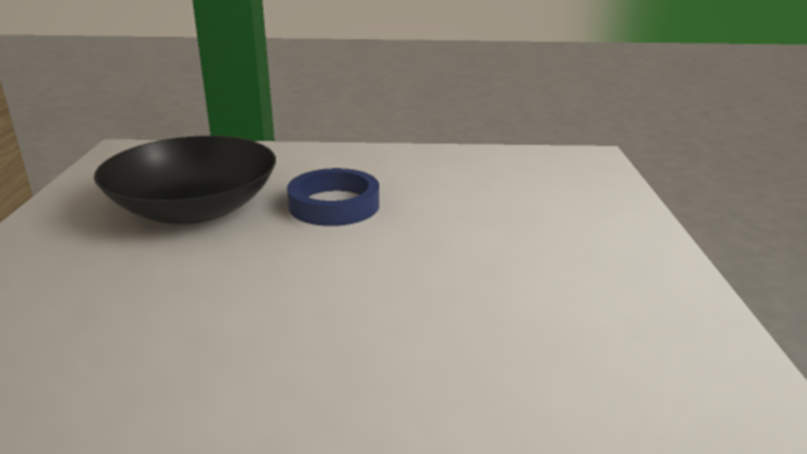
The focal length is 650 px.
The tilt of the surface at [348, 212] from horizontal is 90 degrees.
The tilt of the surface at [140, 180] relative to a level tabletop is 44 degrees.
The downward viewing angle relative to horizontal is 27 degrees.
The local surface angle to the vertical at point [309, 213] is 0 degrees.
